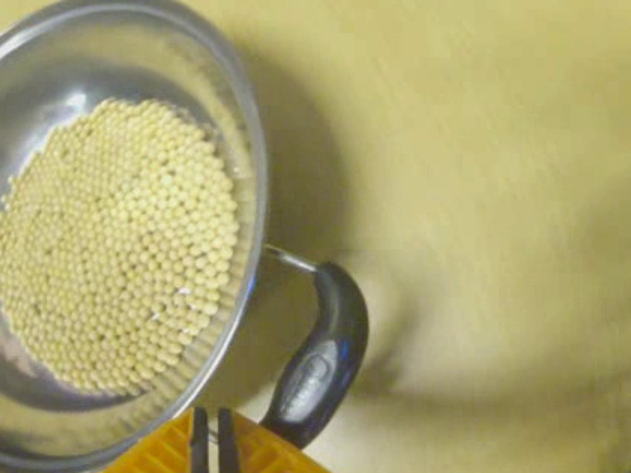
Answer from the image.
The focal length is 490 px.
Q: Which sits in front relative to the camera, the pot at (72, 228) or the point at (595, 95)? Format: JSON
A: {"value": "point at (595, 95)"}
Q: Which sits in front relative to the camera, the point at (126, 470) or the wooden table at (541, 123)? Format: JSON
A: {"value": "point at (126, 470)"}
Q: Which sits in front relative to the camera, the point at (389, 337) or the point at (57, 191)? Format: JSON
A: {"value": "point at (389, 337)"}
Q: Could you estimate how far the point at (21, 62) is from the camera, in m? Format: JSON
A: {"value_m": 0.236}
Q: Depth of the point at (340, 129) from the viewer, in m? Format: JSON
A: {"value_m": 0.240}
